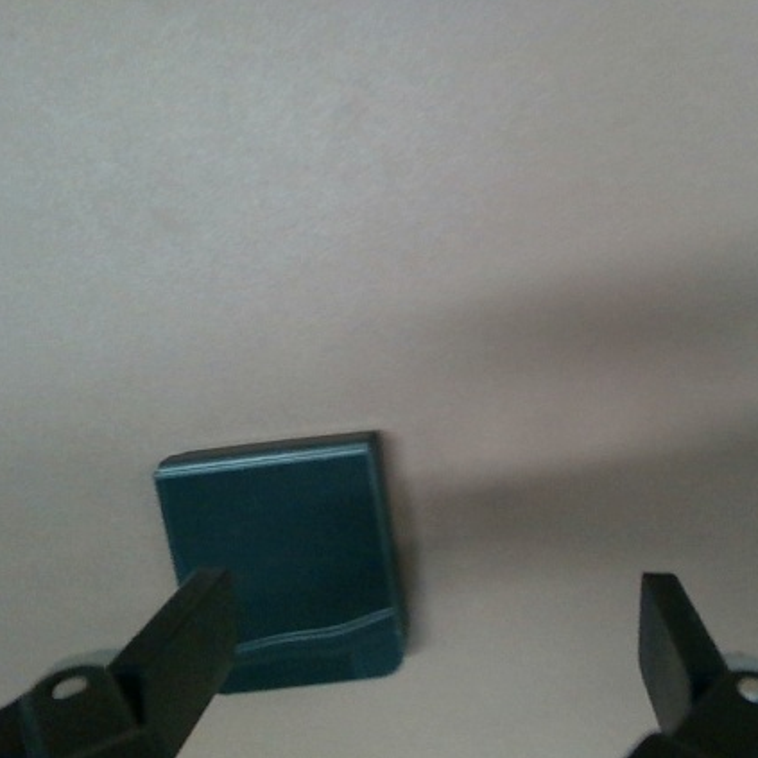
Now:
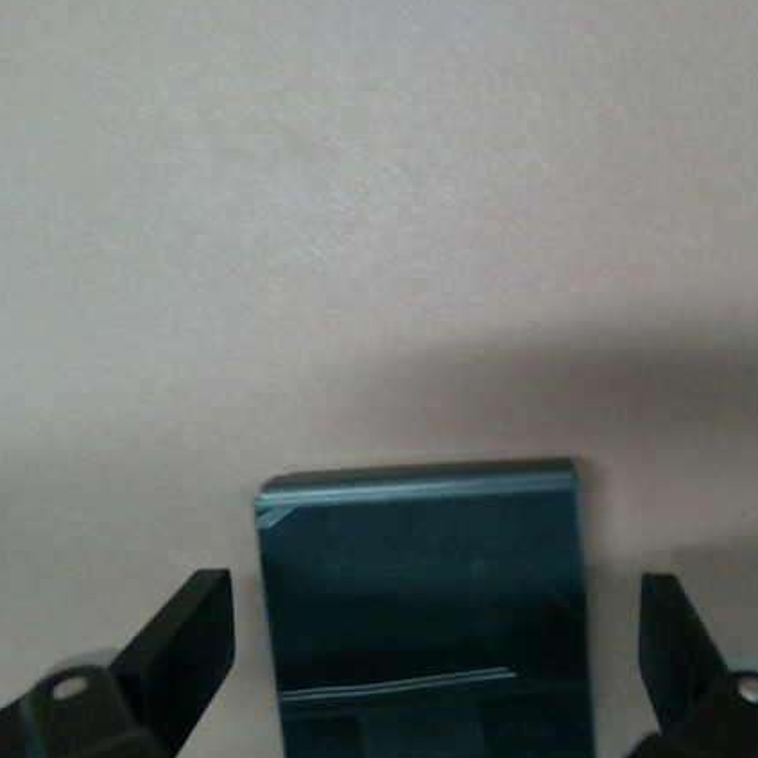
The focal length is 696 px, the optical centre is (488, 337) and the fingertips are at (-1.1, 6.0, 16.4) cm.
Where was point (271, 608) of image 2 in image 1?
[178, 563]
